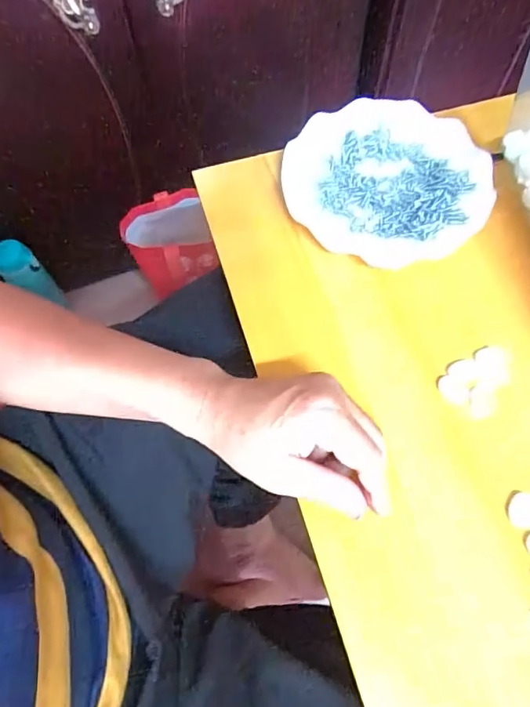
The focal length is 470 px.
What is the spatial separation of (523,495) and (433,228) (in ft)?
0.73

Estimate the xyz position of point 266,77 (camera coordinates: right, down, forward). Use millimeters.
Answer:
(2, -460, 788)

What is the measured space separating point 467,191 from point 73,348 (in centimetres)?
35.5

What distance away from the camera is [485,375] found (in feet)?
1.19

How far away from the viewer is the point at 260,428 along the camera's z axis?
28.8 cm

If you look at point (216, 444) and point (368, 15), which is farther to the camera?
point (368, 15)

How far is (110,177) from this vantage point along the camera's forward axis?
807 millimetres

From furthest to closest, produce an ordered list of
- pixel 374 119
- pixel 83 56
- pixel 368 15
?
1. pixel 368 15
2. pixel 83 56
3. pixel 374 119

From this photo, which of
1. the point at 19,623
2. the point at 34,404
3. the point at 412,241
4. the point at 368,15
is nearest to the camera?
the point at 19,623

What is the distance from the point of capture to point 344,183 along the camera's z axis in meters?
0.44

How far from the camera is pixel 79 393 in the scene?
331mm

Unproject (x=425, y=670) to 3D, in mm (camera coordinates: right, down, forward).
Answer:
(100, 198, 296)

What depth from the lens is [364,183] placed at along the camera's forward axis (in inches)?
17.27

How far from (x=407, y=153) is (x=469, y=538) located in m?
0.35

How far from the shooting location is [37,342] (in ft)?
1.05

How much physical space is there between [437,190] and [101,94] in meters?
0.51

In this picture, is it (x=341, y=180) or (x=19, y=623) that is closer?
(x=19, y=623)

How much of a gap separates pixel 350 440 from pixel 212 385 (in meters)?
0.10

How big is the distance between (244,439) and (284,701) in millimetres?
209

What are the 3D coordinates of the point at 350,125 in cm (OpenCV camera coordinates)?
(8.2, -21.9, 45.4)

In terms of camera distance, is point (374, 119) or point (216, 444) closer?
point (216, 444)

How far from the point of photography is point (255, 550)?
26.07 inches

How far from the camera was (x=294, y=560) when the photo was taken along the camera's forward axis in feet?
2.31
